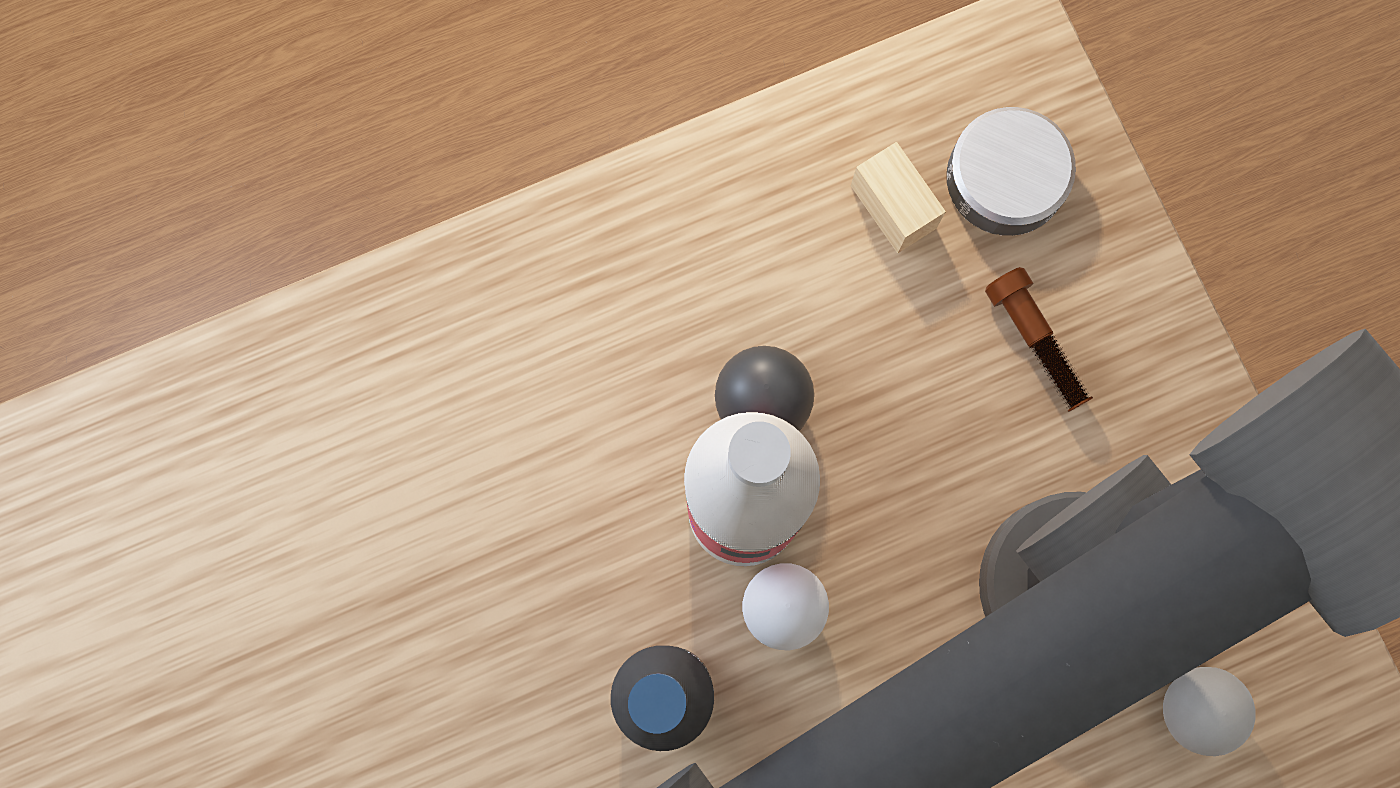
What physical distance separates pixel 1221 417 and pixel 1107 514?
0.863 feet

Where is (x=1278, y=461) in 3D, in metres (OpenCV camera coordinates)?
(0.246, 0.029, 0.626)

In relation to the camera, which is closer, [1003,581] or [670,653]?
[670,653]

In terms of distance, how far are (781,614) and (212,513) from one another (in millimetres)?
396

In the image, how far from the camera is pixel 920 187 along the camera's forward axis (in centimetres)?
100.2

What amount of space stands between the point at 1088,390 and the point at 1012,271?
0.100m

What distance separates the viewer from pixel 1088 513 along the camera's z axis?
2.620 feet

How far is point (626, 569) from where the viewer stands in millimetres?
999

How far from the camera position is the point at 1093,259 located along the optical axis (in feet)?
3.396

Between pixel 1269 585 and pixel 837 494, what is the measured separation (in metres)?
0.395

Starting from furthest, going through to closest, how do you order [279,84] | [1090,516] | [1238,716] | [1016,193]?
[279,84] → [1016,193] → [1238,716] → [1090,516]

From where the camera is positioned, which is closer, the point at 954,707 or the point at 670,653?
the point at 954,707

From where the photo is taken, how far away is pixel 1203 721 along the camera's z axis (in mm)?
928

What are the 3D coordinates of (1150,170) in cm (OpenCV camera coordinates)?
(54.1, -26.8, 176.7)

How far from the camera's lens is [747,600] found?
0.955 metres

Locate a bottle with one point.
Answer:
(662, 697)

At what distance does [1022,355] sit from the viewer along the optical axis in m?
1.024

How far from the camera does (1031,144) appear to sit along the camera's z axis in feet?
3.324
